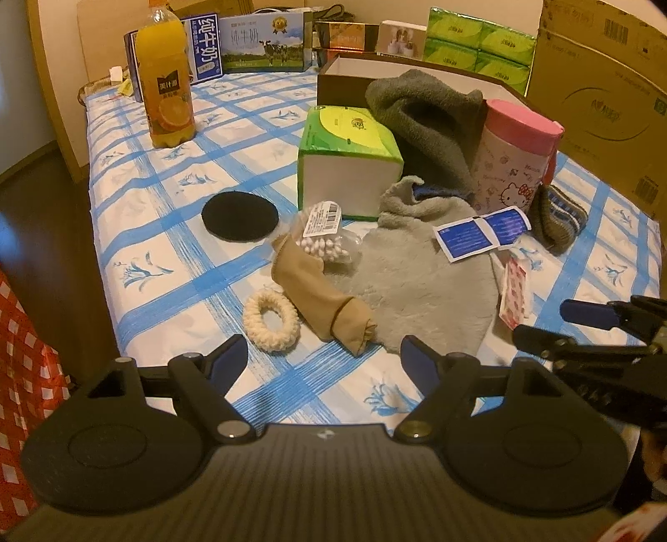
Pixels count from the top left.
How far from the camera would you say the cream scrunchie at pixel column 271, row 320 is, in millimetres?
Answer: around 237 millimetres
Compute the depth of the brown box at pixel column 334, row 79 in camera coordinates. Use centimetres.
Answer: around 34.3 centimetres
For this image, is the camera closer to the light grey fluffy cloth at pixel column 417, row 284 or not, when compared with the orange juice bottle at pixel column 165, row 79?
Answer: yes
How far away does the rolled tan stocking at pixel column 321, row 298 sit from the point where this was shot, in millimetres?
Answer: around 214 millimetres
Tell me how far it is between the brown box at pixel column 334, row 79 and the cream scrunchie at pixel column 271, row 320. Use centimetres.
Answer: around 29.9 centimetres
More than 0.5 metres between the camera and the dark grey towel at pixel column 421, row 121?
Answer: no
